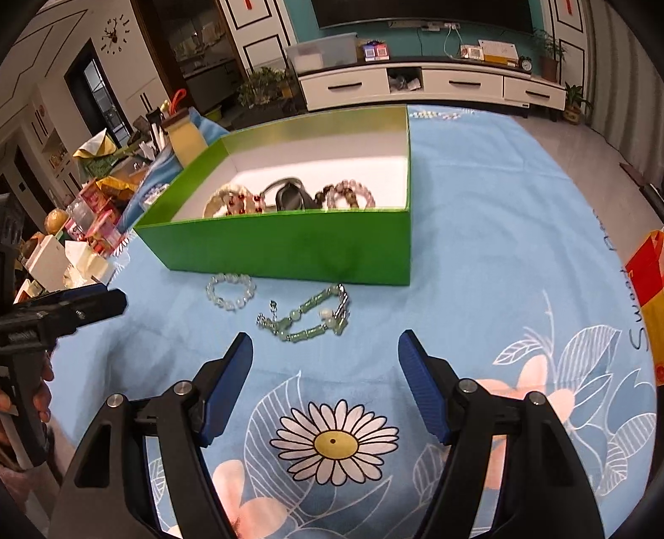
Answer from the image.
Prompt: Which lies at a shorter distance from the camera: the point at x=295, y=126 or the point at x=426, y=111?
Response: the point at x=295, y=126

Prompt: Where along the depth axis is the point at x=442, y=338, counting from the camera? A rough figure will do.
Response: 0.16 m

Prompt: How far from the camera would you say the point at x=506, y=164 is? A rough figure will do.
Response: 0.26 m

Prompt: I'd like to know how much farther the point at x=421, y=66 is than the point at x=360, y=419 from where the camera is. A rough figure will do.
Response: 1.09 m

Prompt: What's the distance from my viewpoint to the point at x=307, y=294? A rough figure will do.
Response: 0.21 m

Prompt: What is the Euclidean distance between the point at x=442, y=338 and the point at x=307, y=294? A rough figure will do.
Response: 0.11 m

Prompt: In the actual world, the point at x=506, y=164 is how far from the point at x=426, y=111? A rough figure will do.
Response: 0.22 m

